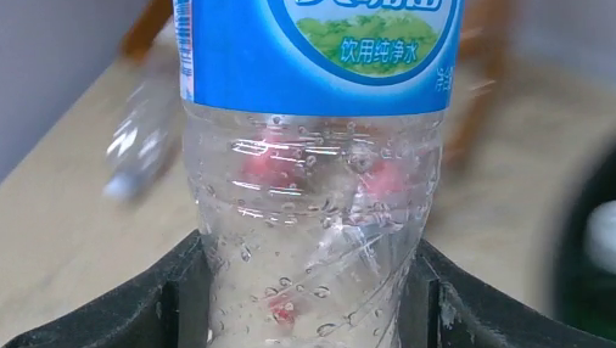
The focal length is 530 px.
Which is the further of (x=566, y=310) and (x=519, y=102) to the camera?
(x=519, y=102)

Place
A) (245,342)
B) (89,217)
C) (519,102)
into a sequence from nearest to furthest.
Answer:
(245,342)
(519,102)
(89,217)

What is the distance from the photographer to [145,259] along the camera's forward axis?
24.11 inches

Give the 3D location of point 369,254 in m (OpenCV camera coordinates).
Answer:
(0.013, 0.018, 0.114)

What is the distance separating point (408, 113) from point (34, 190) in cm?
72.2

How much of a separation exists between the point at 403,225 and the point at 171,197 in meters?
0.561

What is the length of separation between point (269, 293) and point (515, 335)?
5.6cm

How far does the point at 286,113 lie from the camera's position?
0.323ft

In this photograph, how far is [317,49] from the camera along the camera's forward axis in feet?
0.307

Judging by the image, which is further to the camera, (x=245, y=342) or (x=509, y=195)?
(x=509, y=195)

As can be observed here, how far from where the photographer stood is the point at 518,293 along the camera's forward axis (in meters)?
0.488

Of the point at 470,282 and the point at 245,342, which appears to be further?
the point at 245,342

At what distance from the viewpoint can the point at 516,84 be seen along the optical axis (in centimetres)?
59.0

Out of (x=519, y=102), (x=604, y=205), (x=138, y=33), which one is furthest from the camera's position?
(x=138, y=33)

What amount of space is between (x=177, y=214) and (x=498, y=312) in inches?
22.70

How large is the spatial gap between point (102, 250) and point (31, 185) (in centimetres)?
17.0

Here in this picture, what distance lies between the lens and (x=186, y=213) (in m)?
0.626

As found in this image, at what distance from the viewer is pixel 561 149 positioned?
54.2 centimetres

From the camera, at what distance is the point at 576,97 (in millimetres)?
563

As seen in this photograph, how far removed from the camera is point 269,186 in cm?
10.7

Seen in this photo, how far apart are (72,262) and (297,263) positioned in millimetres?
605

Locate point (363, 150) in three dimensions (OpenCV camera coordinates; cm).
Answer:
(1.1, -0.5, 10.3)

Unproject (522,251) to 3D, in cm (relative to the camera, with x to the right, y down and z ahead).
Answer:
(20.8, 7.5, 50.6)
